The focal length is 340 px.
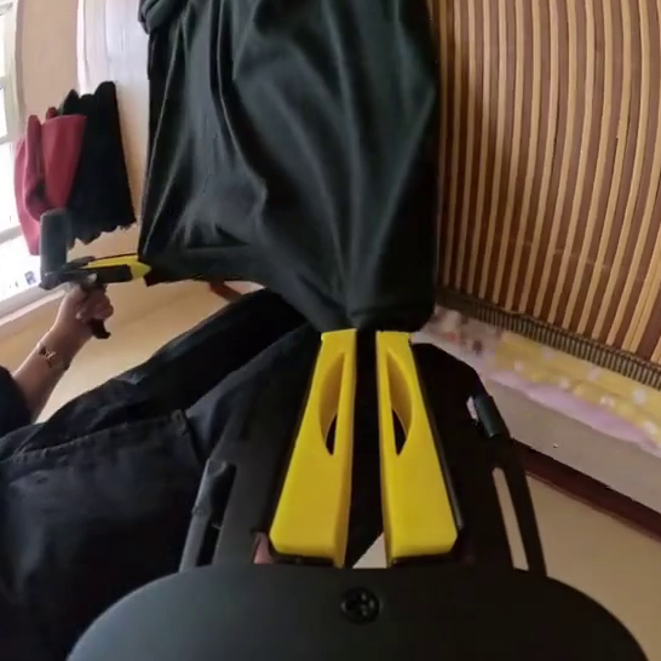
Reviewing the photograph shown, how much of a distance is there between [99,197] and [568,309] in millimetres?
818

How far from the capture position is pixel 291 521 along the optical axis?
62mm

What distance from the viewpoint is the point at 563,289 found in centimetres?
14.8

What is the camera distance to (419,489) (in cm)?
6.6

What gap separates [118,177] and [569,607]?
2.794 feet

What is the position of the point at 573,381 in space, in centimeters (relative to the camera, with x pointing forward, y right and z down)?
(16.7, 14.4, 3.0)

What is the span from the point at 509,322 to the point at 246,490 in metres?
0.171

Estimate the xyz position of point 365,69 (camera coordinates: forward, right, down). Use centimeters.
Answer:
(14.8, 1.5, -13.8)

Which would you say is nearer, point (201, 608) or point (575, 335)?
point (201, 608)

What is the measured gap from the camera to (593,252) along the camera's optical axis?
12.8 cm

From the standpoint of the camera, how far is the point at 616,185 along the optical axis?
4.20 inches

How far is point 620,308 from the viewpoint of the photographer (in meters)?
0.127

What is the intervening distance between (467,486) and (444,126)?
17.7 centimetres

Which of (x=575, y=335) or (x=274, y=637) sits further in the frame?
(x=575, y=335)

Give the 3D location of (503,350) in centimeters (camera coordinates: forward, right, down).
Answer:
(19.5, 10.8, 1.2)

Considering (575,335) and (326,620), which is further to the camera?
(575,335)

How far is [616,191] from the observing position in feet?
0.354

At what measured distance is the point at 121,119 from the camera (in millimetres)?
560

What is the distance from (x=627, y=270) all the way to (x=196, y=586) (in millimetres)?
191

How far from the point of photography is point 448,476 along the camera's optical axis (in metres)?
0.068
